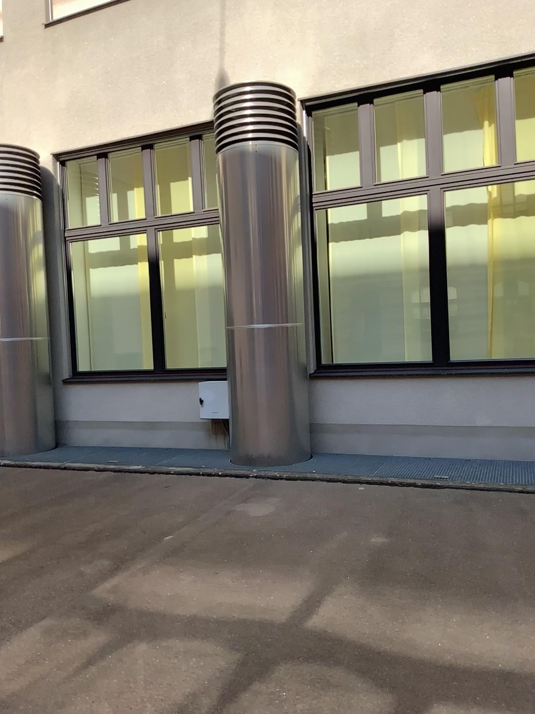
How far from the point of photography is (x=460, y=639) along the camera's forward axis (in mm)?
2504

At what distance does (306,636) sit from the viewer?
2576 mm

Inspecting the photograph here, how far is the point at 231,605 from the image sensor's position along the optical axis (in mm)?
2893

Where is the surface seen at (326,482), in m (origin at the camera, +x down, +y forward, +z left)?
(1.05, 4.90, -0.47)

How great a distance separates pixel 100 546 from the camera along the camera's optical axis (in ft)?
12.3

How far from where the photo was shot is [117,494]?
4.90 meters

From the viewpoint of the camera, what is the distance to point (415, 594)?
9.53 ft

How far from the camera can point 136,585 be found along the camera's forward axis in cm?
316

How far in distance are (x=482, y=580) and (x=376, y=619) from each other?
2.26ft

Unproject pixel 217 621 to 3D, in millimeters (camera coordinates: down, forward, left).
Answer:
(1231, 2736, 236)

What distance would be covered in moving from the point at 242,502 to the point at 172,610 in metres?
1.68

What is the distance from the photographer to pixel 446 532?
366 centimetres

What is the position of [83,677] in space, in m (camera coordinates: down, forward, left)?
(1.28, 2.35, 0.73)

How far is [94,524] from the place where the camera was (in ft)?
13.7
